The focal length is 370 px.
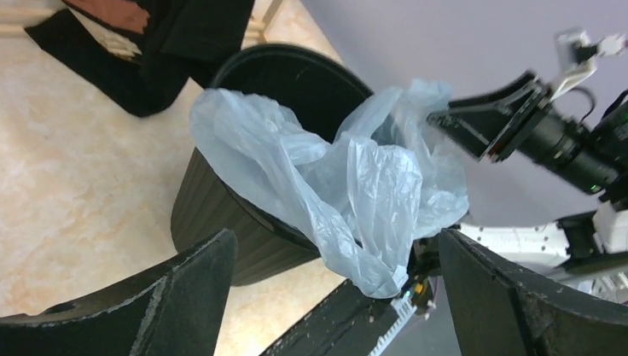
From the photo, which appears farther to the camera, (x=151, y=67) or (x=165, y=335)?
(x=151, y=67)

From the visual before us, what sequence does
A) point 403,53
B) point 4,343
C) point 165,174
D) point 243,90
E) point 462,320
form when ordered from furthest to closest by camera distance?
point 403,53
point 165,174
point 243,90
point 462,320
point 4,343

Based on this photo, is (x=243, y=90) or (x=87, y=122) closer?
(x=243, y=90)

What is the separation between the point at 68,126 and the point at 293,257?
386 millimetres

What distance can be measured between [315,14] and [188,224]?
30.27 inches

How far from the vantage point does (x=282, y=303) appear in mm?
565

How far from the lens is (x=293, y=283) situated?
59.0cm

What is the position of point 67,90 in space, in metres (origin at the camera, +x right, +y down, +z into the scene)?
(-0.351, -0.125, 0.548)

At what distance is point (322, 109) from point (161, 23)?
210 mm

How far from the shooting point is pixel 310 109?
0.49 m

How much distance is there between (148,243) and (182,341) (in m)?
0.45

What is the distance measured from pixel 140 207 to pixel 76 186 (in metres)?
0.08

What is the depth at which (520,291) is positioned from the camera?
80 mm

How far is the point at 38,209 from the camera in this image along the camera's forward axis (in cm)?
46.3

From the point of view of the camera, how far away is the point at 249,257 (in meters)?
0.40

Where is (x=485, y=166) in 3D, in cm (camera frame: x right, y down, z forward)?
(40.6, -2.8, 84.2)

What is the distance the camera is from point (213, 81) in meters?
0.34

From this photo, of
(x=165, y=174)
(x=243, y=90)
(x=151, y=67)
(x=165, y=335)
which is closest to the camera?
(x=165, y=335)

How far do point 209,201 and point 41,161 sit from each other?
0.876 feet

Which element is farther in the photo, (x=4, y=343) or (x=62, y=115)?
(x=62, y=115)

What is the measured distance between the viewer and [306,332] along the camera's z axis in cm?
55.8

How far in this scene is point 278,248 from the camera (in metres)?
0.35

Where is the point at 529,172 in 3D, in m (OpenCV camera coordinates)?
(0.474, -0.013, 0.778)
